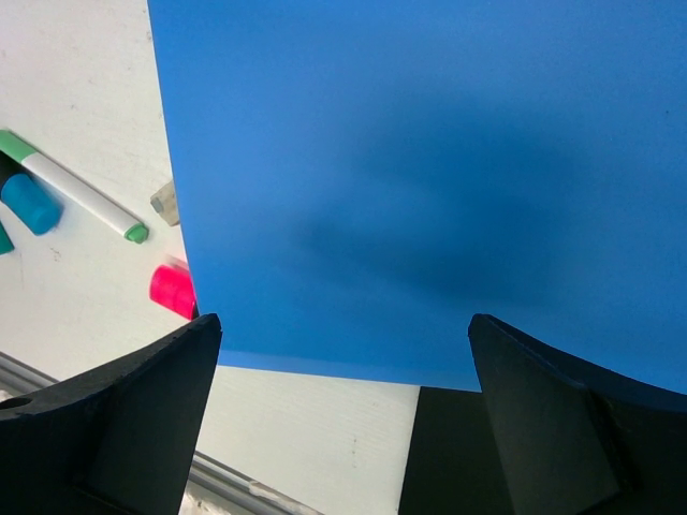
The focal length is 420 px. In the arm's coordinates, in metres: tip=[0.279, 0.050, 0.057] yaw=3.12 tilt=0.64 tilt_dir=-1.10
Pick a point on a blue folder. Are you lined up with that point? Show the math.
Blue folder: pixel (399, 168)
Where the gripper would land, going straight down: (383, 277)
Error right in the image ~ 0.007 m
Error up in the image ~ 0.050 m
Image right, in the arm's axes = (cos(yaw), sin(yaw)) = (cos(3.12), sin(3.12)) = (-1.000, 0.022)
Image up, in the arm's axes = (-sin(yaw), cos(yaw)) = (-0.022, -1.000)
Move = error right * image right + error up * image up = 0.007 * (-1.000, 0.022) + 0.050 * (-0.022, -1.000) = (-0.008, -0.050) m
New position = tip + move = (0.279, 0.050) + (-0.008, -0.050) = (0.271, 0.000) m
Length of the move = sqrt((-0.008)**2 + (-0.050)**2) = 0.051 m
Lined up (within 0.02 m)? 0.051 >= 0.02, so no
